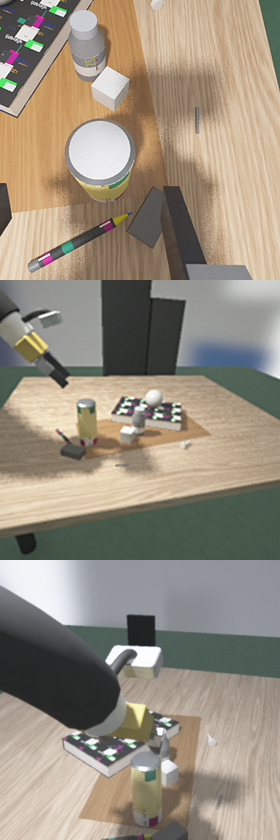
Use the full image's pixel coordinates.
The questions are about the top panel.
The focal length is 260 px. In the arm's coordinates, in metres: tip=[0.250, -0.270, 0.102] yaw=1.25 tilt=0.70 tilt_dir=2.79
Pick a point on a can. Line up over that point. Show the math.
Can: pixel (101, 158)
Going straight down, the gripper lands at: (103, 217)
Error right in the image ≈ 0.002 m
Error up in the image ≈ 0.036 m
Image right, in the arm's axes = (cos(yaw), sin(yaw)) = (cos(1.25), sin(1.25)) = (0.315, 0.949)
Image up, in the arm's axes = (-sin(yaw), cos(yaw)) = (-0.949, 0.315)
Move = error right × image right + error up × image up = 0.002 × (0.315, 0.949) + 0.036 × (-0.949, 0.315) = (-0.034, 0.013) m
New position = tip + move = (0.250, -0.270) + (-0.034, 0.013) = (0.216, -0.257) m
Length of the move = √((-0.034)² + 0.013²) = 0.036 m
Lined up already (within 0.02 m)? 0.036 ≥ 0.02, so no
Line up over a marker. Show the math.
Marker: pixel (75, 243)
Going straight down, the gripper lands at: (103, 217)
Error right in the image ≈ -0.028 m
Error up in the image ≈ -0.028 m
Image right, in the arm's axes = (cos(yaw), sin(yaw)) = (cos(1.25), sin(1.25)) = (0.315, 0.949)
Image up, in the arm's axes = (-sin(yaw), cos(yaw)) = (-0.949, 0.315)
Move = error right × image right + error up × image up = -0.028 × (0.315, 0.949) + (-0.028) × (-0.949, 0.315) = (0.018, -0.035) m
New position = tip + move = (0.250, -0.270) + (0.018, -0.035) = (0.268, -0.305) m
Length of the move = √(0.018² + (-0.035)²) = 0.039 m
Lined up already (within 0.02 m)? 0.039 ≥ 0.02, so no
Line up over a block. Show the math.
Block: pixel (148, 219)
Going straight down, the gripper lands at: (103, 217)
Error right in the image ≈ 0.049 m
Error up in the image ≈ -0.002 m
Image right, in the arm's axes = (cos(yaw), sin(yaw)) = (cos(1.25), sin(1.25)) = (0.315, 0.949)
Image up, in the arm's axes = (-sin(yaw), cos(yaw)) = (-0.949, 0.315)
Move = error right × image right + error up × image up = 0.049 × (0.315, 0.949) + (-0.002) × (-0.949, 0.315) = (0.017, 0.046) m
New position = tip + move = (0.250, -0.270) + (0.017, 0.046) = (0.267, -0.224) m
Length of the move = √(0.017² + 0.046²) = 0.049 m
Lined up already (within 0.02 m)? 0.049 ≥ 0.02, so no
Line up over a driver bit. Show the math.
Driver bit: pixel (197, 120)
Going straight down, the gripper lands at: (103, 217)
Error right in the image ≈ 0.118 m
Error up in the image ≈ 0.127 m
Image right, in the arm's axes = (cos(yaw), sin(yaw)) = (cos(1.25), sin(1.25)) = (0.315, 0.949)
Image up, in the arm's axes = (-sin(yaw), cos(yaw)) = (-0.949, 0.315)
Move = error right × image right + error up × image up = 0.118 × (0.315, 0.949) + 0.127 × (-0.949, 0.315) = (-0.083, 0.152) m
New position = tip + move = (0.250, -0.270) + (-0.083, 0.152) = (0.167, -0.118) m
Length of the move = √((-0.083)² + 0.152²) = 0.173 m
Lined up already (within 0.02 m)? 0.173 ≥ 0.02, so no
